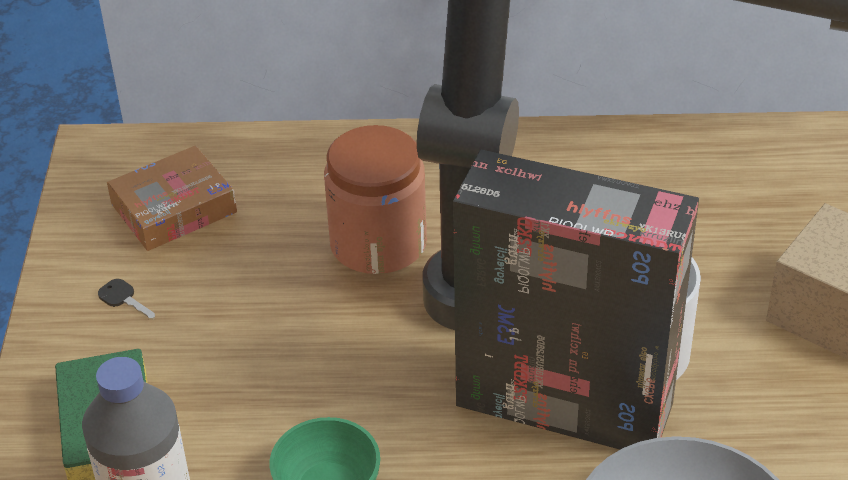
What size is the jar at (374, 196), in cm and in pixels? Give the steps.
Actual size: about 12.4 cm
Endpoints: (372, 125), (377, 273)
Size in pixels = sqrt((377 - 372)^2 + (273 - 125)^2) = 148 px
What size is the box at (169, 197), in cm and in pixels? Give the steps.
Actual size: about 9.4 cm
Endpoints: (122, 218), (221, 176)
Size in pixels = sqrt((221 - 122)^2 + (218 - 176)^2) = 108 px
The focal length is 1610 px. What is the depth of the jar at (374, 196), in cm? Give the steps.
Distance from the camera = focal length * actual size / size in pixels = 1610 * 12.4 / 148 = 134.9 cm
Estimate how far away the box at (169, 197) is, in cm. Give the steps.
Distance from the camera = focal length * actual size / size in pixels = 1610 * 9.4 / 108 = 140.1 cm
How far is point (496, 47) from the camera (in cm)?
116.6
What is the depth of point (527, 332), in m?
1.173
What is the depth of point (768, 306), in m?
1.306
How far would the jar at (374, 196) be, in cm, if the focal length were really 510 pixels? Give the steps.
Distance from the camera = focal length * actual size / size in pixels = 510 * 12.4 / 148 = 42.7 cm
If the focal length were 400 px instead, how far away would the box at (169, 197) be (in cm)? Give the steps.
Distance from the camera = focal length * actual size / size in pixels = 400 * 9.4 / 108 = 34.8 cm
